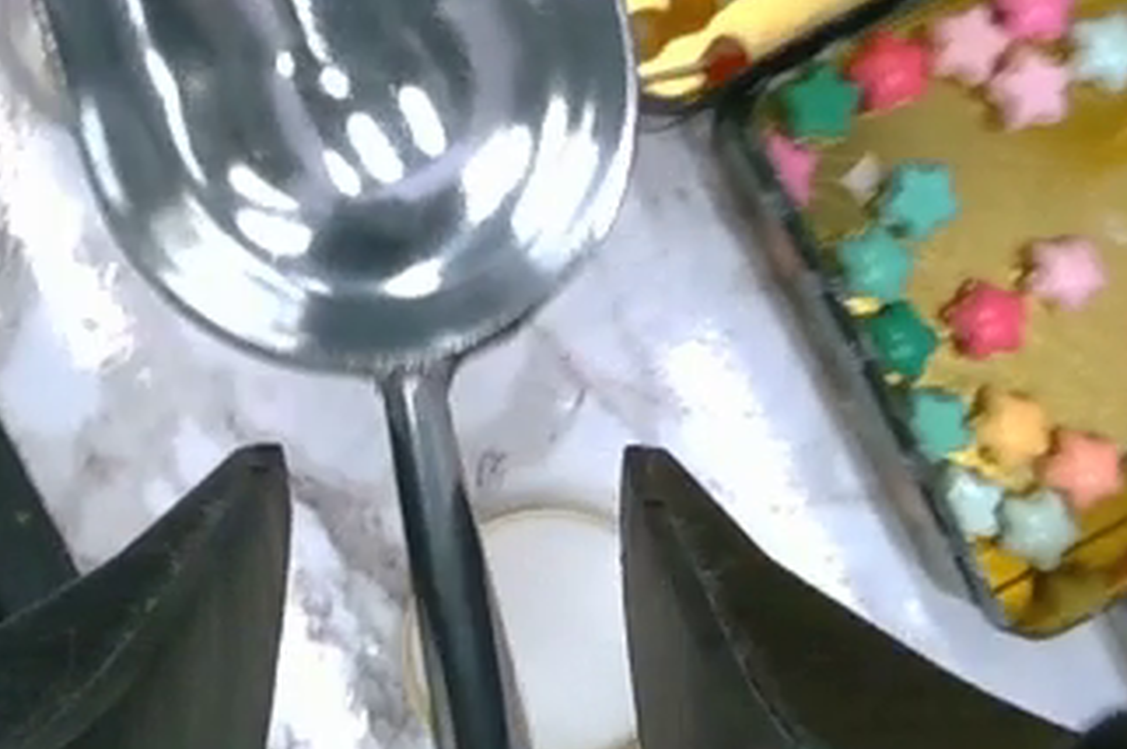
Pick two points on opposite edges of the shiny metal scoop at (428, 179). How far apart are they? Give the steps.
Actual size ≈ 5.3 cm
Endpoints: (120, 243), (627, 138)
Apparent size = √((627 - 120)² + (243 - 138)²) = 518 px
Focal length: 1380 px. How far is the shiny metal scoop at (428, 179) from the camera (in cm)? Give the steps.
Depth = focal length · actual size / apparent size = 1380 · 5.3 / 518 = 14.1 cm
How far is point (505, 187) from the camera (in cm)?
14.3
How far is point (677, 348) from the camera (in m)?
0.42
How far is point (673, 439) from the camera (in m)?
0.42
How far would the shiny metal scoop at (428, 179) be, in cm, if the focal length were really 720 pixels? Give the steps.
Depth = focal length · actual size / apparent size = 720 · 5.3 / 518 = 7.4 cm
